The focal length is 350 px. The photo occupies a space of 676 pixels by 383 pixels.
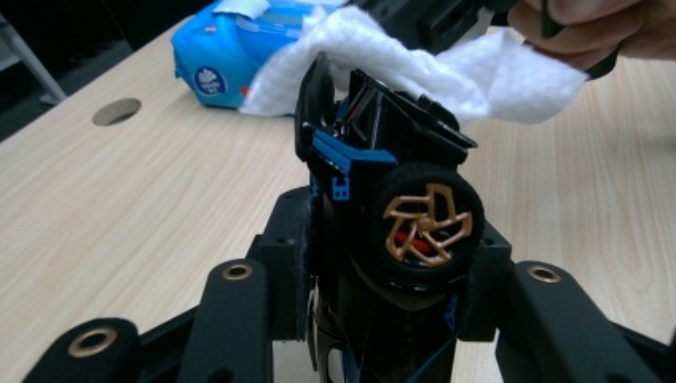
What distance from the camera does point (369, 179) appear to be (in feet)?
0.247

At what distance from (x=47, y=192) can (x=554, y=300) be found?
0.360 meters

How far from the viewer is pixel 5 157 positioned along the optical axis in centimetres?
32.6

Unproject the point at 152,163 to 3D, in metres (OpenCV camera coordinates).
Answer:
(-0.160, -0.024, 0.297)

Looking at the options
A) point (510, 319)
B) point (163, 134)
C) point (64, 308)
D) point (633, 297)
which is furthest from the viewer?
point (163, 134)

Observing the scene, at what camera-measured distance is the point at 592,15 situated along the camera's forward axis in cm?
13.4

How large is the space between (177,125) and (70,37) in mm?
2541

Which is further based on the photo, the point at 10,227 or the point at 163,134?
the point at 163,134

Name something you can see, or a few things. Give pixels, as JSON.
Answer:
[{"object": "crumpled white wipe", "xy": [445, 64]}]

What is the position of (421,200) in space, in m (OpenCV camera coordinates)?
(0.017, 0.002, 0.071)

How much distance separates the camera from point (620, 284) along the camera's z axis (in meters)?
0.188

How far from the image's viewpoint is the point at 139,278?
221 mm

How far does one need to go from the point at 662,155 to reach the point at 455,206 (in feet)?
0.896

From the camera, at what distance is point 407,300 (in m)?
0.077

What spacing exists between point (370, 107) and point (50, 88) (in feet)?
7.335

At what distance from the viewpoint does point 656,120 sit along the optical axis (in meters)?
0.271

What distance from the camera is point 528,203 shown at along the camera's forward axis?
23.1 centimetres

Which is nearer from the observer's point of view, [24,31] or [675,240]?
[675,240]
